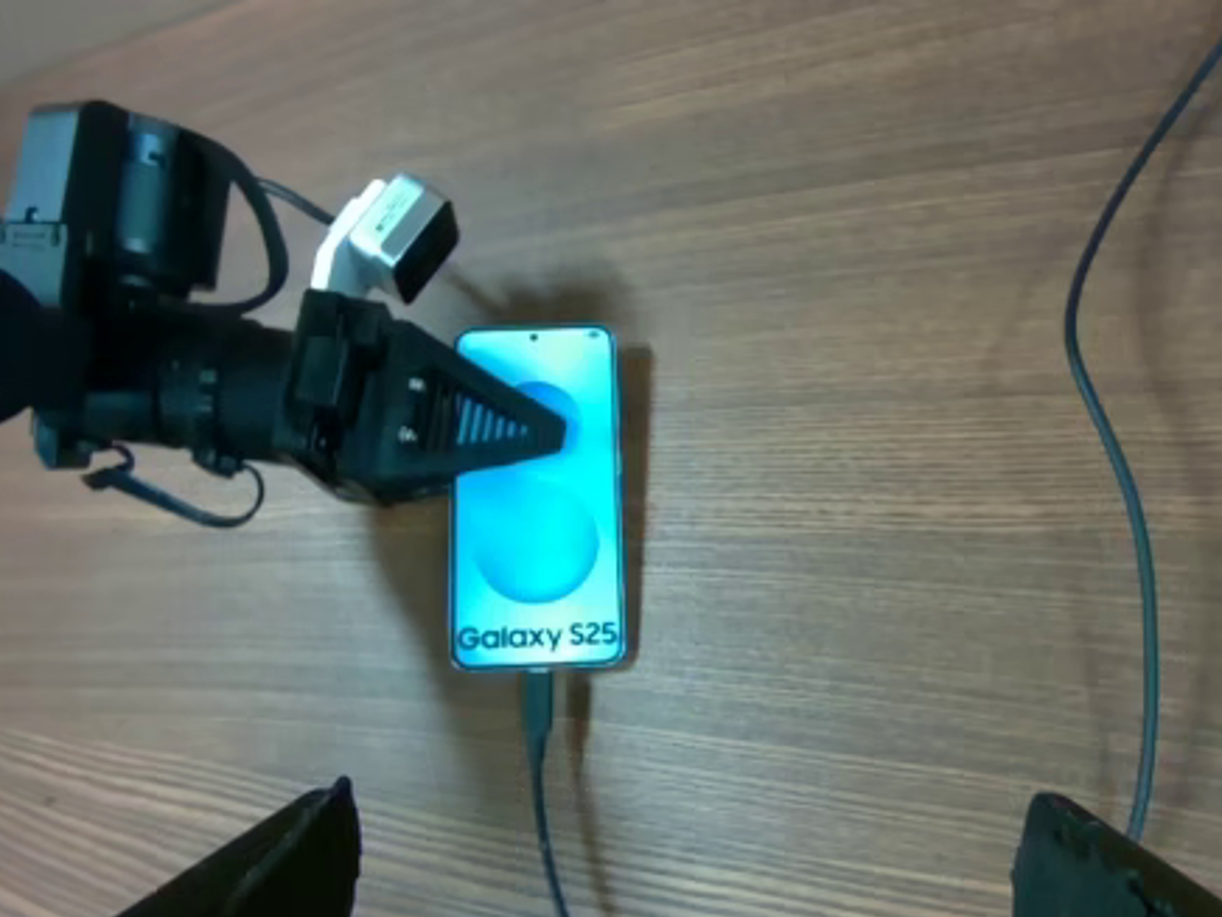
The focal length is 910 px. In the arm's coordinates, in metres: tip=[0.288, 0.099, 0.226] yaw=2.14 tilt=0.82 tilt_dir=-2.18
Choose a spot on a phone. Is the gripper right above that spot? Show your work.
Phone: at (536, 565)
Spot straight below the gripper: (954, 808)
Gap right in the image ≈ -0.153 m
Gap up in the image ≈ 0.092 m
Image right, in the arm's axes = (cos(yaw), sin(yaw)) = (cos(2.14), sin(2.14)) = (-0.539, 0.842)
Image up, in the arm's axes = (-sin(yaw), cos(yaw)) = (-0.842, -0.539)
Move = gap right · image right + gap up · image up = -0.153 · (-0.539, 0.842) + 0.092 · (-0.842, -0.539) = (0.005, -0.178) m
Target = tip + move = (0.288, 0.099) + (0.005, -0.178) = (0.293, -0.079) m
Length of the move = √(0.005² + (-0.178)²) = 0.178 m
Lined up (within 0.02 m)? 0.178 ≥ 0.02, so no
